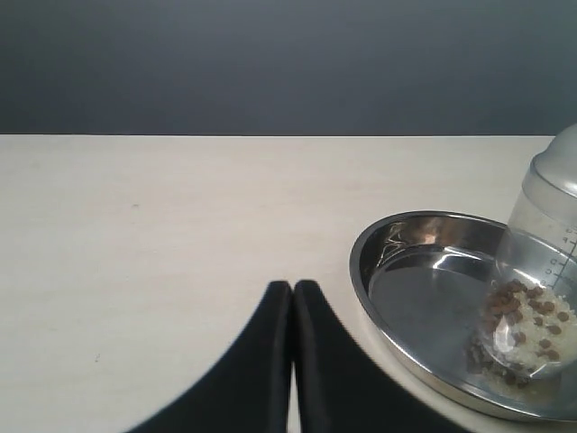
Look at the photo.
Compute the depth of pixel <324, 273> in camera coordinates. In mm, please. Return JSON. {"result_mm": 408}
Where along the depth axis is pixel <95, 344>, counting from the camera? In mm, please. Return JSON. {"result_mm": 318}
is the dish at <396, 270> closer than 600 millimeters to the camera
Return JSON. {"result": true}
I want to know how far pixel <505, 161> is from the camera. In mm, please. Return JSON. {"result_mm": 691}
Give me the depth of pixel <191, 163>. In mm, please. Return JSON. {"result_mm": 584}
